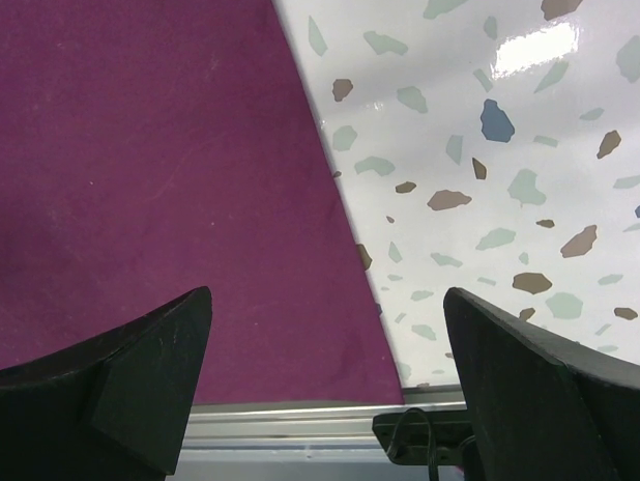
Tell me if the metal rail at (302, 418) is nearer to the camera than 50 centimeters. Yes
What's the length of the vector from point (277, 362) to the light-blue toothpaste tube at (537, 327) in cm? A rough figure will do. Not visible
